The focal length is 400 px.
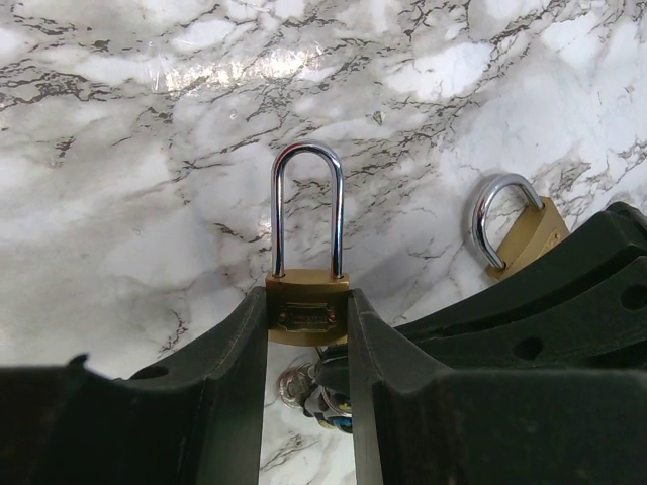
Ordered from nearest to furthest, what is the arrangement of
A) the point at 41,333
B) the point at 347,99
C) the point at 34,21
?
the point at 34,21 → the point at 41,333 → the point at 347,99

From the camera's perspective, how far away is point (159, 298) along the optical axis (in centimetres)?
16.1

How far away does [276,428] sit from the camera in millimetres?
59

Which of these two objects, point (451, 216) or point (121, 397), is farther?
point (451, 216)

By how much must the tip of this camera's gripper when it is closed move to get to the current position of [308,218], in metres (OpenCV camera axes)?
(-0.002, -0.032, 0.038)

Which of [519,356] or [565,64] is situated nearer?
[519,356]

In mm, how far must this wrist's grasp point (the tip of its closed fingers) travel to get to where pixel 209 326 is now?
55

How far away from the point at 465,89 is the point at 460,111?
0.040 feet

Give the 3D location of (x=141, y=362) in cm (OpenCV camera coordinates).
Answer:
(-7.7, 4.8, 16.4)

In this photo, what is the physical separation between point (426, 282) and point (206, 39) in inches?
6.74

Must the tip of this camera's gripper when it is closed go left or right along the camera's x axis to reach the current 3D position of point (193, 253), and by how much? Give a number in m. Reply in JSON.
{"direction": "left", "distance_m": 0.049}

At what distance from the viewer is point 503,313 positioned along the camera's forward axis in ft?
0.459

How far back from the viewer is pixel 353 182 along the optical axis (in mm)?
195

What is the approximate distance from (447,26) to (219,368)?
202mm

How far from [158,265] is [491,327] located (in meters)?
0.130

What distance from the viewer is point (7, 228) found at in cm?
13.0

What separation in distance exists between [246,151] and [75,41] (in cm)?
6.7

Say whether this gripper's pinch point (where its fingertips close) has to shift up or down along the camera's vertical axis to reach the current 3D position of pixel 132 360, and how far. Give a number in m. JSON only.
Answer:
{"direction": "down", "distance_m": 0.028}

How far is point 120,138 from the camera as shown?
14.1 cm

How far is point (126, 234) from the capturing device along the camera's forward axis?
14.9 cm

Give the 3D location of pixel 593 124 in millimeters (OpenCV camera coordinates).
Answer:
(198, -91, 289)

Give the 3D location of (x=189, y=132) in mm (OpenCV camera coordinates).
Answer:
(-53, -44, 152)

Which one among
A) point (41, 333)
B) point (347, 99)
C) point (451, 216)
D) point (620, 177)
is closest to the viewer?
point (41, 333)

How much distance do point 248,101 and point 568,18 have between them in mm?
221

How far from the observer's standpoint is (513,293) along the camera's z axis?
0.143 metres

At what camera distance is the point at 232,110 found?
0.158 metres
